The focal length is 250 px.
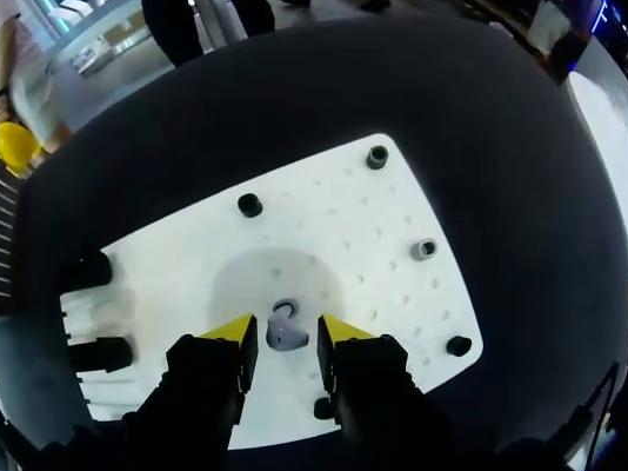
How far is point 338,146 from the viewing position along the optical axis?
14.6cm

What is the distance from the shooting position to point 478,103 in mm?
161

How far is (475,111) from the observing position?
15.9cm

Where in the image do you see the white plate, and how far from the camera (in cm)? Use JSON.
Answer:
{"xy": [326, 223], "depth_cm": 13.4}

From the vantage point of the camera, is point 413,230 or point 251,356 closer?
point 251,356

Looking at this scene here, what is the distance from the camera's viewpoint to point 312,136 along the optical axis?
0.156m

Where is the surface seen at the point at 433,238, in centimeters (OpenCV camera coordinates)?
(6.7, 0.2, 12.9)

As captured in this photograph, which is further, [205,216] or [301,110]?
[301,110]

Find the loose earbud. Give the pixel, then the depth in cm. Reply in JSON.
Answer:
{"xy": [285, 336], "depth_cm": 9.4}

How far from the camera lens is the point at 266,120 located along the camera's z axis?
0.531 feet

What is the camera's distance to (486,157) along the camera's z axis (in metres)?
0.147

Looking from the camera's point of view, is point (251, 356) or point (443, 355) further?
point (443, 355)

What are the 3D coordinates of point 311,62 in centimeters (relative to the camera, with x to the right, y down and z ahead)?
(0.0, -14.8, 17.7)

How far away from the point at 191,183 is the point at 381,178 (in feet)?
0.404

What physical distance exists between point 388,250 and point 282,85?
148 millimetres

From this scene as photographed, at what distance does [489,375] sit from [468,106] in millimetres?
203

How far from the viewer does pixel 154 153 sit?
0.161 meters

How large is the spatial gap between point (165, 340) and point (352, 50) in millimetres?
273

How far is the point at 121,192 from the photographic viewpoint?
154 mm
